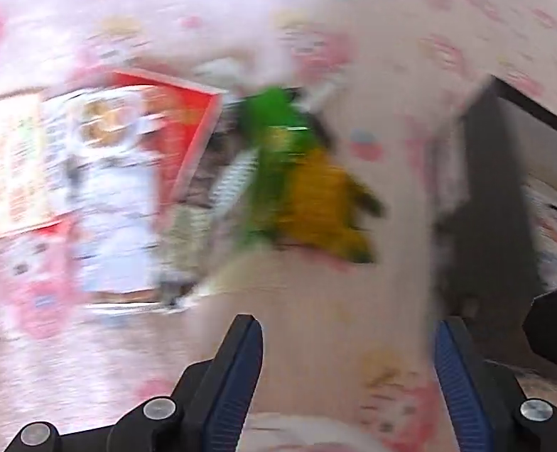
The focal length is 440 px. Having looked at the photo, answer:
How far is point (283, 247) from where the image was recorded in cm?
31.2

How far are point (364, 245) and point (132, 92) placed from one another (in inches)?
8.28

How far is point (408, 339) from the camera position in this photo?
0.310 metres

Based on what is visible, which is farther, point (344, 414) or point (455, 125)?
point (455, 125)

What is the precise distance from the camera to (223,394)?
0.291 feet

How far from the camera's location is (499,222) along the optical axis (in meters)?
0.301

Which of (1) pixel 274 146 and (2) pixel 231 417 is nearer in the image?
(2) pixel 231 417

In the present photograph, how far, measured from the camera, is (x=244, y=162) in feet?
1.045

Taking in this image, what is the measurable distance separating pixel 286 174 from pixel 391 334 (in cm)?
13.8

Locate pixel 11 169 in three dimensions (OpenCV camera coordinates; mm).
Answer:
(-177, -35, 251)

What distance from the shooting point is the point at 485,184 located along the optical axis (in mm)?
330

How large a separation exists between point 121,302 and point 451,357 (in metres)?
0.213

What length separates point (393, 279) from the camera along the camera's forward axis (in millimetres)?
328

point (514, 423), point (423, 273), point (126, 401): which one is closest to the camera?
point (514, 423)

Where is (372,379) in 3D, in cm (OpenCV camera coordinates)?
(6.3, 10.6, 28.8)

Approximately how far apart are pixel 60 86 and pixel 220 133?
0.132 m

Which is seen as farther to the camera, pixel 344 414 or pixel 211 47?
pixel 211 47

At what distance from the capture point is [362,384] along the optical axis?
0.931ft

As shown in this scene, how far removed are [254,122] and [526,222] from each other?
21.2 cm

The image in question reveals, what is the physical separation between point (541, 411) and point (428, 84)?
1.496ft

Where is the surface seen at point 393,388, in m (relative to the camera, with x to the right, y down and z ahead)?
(0.078, 0.115, 0.289)

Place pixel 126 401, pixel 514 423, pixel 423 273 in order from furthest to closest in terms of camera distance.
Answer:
pixel 423 273 → pixel 126 401 → pixel 514 423

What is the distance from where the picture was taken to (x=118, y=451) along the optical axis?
0.069 m
